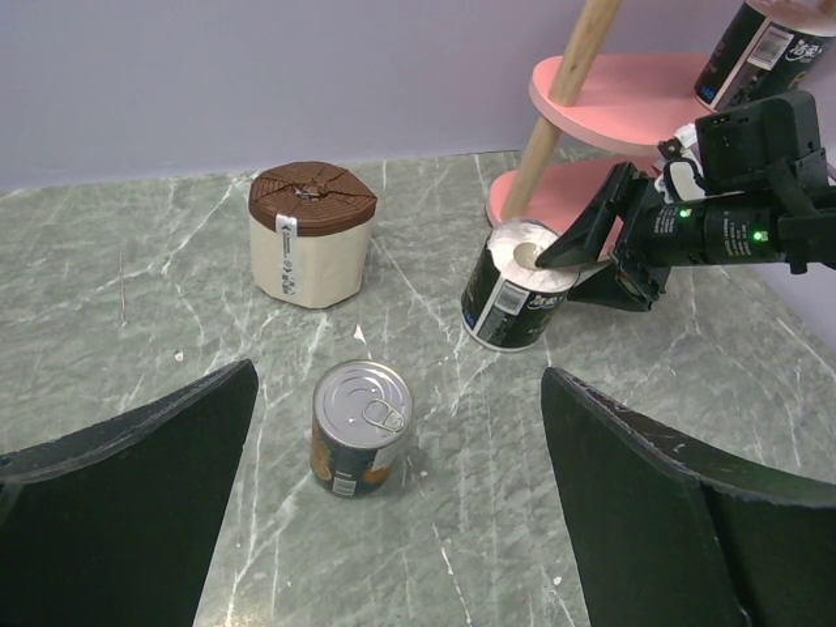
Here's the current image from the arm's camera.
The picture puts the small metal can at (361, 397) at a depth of 0.378 meters.
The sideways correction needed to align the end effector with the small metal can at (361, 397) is 0.036 meters left.
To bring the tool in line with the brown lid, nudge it left.
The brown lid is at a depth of 0.495 meters.
